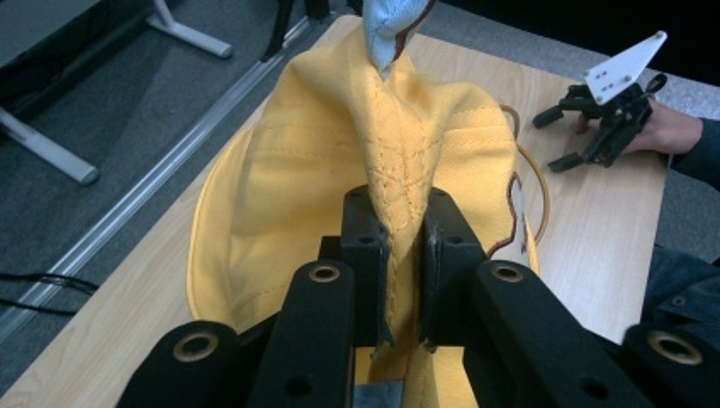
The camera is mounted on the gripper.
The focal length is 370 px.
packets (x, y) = No packets visible.
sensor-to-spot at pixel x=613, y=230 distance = 47.8 centimetres.
